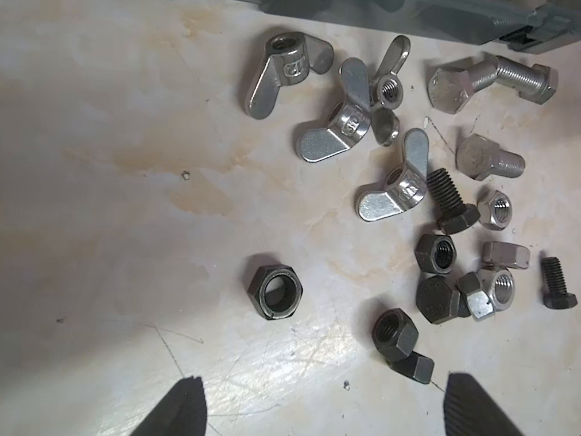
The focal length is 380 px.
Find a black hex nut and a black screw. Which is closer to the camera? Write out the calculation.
Black hex nut: at (394, 330), depth ≈ 20.0 cm
Black screw: at (558, 298), depth ≈ 26.5 cm
Comparison: 20.0 < 26.5
Closer: black hex nut
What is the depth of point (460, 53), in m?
0.25
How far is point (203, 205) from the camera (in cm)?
16.2
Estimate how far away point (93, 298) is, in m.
0.14
